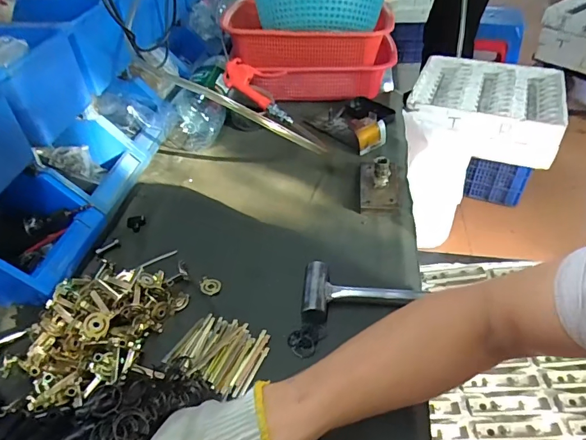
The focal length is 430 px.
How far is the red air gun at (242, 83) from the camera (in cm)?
85.3
